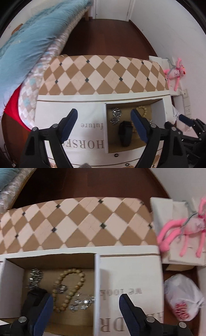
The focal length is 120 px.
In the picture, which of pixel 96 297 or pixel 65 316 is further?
pixel 65 316

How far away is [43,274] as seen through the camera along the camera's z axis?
225 mm

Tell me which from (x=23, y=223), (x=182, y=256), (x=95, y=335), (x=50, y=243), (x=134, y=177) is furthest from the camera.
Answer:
(x=134, y=177)

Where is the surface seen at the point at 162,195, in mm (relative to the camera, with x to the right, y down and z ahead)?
(618, -579, 1014)

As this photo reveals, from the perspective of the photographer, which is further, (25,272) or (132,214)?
(132,214)

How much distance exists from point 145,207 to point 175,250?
1.138 ft

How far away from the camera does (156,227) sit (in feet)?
2.040

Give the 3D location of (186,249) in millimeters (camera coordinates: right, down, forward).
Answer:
(466, -25, 536)

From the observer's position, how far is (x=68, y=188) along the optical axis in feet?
3.331

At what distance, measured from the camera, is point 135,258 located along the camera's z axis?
0.246 metres

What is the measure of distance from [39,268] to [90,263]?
0.115 meters

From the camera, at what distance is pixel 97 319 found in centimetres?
13.5

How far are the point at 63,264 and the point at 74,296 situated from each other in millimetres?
64

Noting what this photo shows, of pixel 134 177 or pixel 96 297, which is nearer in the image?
pixel 96 297

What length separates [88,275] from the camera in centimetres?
22.7

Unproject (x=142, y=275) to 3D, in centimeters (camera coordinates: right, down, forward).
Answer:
(8.3, 4.7, 23.1)

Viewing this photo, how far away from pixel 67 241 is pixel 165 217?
0.589 m

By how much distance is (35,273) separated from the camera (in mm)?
221

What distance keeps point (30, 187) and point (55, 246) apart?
1348 mm

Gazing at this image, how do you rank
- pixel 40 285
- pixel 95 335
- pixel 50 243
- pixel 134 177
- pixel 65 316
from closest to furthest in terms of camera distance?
pixel 95 335 < pixel 65 316 < pixel 40 285 < pixel 50 243 < pixel 134 177

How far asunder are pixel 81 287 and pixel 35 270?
108 millimetres

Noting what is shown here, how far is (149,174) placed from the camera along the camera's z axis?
116.5cm

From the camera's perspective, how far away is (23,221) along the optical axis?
289 mm
